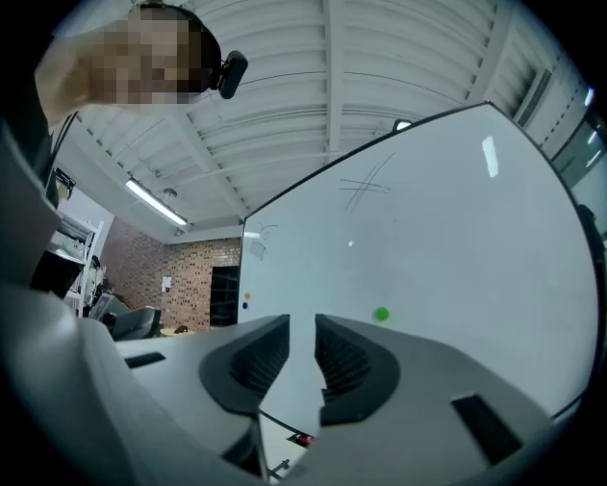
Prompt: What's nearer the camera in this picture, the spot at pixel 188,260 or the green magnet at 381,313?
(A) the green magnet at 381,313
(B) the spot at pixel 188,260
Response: A

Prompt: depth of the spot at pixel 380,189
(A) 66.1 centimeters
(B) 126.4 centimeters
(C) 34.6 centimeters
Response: C

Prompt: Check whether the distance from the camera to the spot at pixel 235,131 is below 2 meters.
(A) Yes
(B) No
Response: A

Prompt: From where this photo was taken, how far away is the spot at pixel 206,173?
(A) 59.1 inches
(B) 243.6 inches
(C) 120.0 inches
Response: A

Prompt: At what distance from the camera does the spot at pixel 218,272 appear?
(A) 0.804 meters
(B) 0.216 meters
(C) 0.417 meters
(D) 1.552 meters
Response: D

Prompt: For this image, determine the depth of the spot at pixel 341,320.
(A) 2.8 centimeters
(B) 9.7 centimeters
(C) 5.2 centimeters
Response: B

